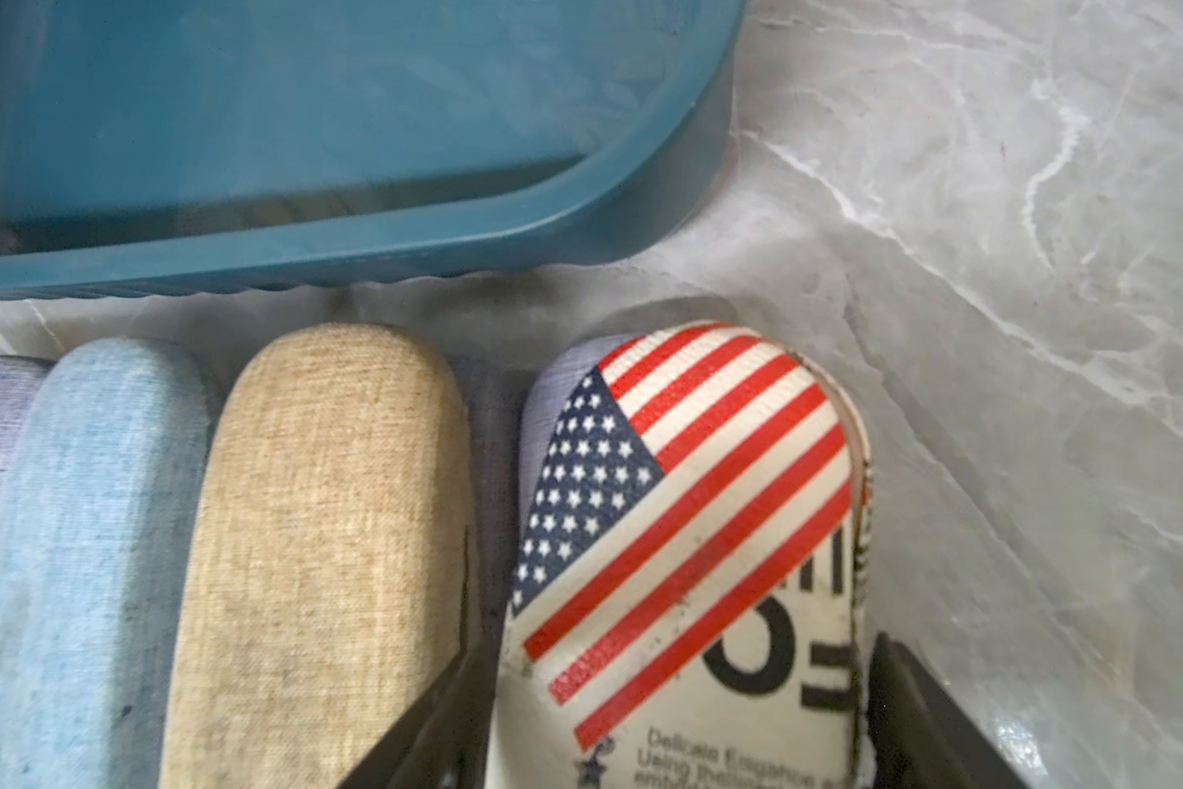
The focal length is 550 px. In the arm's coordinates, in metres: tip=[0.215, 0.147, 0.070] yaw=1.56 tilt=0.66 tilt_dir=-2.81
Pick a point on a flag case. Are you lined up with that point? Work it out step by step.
Flag case: pixel (691, 475)
Going straight down, the gripper lands at: (668, 683)
Error right in the image ≈ 0.007 m
Error up in the image ≈ 0.033 m
Image right, in the arm's axes = (cos(yaw), sin(yaw)) = (cos(1.56), sin(1.56)) = (0.011, 1.000)
Image up, in the arm's axes = (-sin(yaw), cos(yaw)) = (-1.000, 0.011)
Move = error right × image right + error up × image up = 0.007 × (0.011, 1.000) + 0.033 × (-1.000, 0.011) = (-0.033, 0.007) m
New position = tip + move = (0.215, 0.147) + (-0.033, 0.007) = (0.182, 0.154) m
Distance to move = √((-0.033)² + 0.007²) = 0.034 m
Lined up (within 0.02 m)? 0.034 ≥ 0.02, so no
